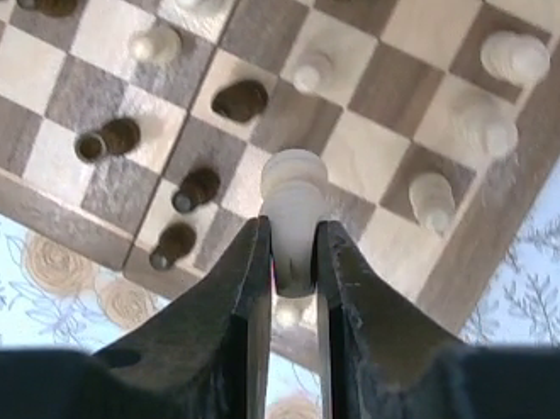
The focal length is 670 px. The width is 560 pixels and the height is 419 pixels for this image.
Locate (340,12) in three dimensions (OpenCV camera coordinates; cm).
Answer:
(2.4, -7.8, 25.8)

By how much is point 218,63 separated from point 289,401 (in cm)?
17.1

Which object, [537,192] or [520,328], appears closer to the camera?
[537,192]

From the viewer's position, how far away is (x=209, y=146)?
28.2cm

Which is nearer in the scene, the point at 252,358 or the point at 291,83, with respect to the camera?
the point at 252,358

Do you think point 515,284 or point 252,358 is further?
point 515,284

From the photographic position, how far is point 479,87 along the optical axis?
25.8cm

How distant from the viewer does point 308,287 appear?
144 millimetres

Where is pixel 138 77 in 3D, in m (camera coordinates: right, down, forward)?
(-0.060, -0.056, 0.279)

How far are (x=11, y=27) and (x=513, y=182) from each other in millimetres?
221

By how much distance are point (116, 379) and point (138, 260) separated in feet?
0.868

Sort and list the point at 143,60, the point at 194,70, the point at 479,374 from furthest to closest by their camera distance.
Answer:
1. the point at 194,70
2. the point at 143,60
3. the point at 479,374

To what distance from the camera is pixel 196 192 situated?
265mm

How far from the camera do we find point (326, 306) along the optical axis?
0.100 metres

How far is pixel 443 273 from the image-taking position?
0.281 metres

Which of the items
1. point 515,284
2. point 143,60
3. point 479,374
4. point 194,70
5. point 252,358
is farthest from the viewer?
point 515,284

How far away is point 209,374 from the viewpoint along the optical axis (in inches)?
2.74

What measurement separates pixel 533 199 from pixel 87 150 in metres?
0.179

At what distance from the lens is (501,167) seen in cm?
26.5

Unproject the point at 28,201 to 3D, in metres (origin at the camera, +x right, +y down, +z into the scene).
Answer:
(-0.113, -0.004, 0.303)

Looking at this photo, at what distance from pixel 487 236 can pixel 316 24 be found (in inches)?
4.40

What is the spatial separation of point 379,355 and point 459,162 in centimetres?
20.3

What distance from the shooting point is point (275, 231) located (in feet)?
0.477
